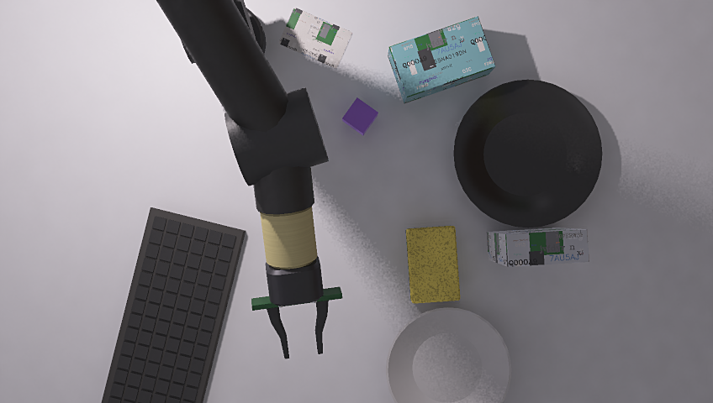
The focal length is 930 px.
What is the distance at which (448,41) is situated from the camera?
1185 millimetres

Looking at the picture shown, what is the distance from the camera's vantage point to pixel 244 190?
1.255m

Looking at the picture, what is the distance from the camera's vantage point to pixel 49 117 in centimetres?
125.8

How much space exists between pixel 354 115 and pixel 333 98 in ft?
0.170

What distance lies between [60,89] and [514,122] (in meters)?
0.612

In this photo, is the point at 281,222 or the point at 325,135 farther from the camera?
the point at 325,135

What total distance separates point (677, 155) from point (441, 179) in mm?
317

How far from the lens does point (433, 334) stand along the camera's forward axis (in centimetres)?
124.5

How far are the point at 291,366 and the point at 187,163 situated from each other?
30.7 centimetres

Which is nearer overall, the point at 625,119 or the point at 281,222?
the point at 281,222

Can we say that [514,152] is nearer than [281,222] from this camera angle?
No

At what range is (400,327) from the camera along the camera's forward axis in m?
1.250

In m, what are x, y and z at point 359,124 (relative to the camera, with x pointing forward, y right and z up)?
(1.221, 0.004, 0.101)

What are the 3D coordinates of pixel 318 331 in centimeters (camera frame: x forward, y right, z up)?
(95.9, -3.9, -13.4)

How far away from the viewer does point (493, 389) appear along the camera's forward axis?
1.234 m

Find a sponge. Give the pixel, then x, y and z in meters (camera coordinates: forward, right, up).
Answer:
(433, 264), at (1.218, 0.100, -0.083)

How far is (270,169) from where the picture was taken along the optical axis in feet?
2.895

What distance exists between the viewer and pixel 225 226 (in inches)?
48.89
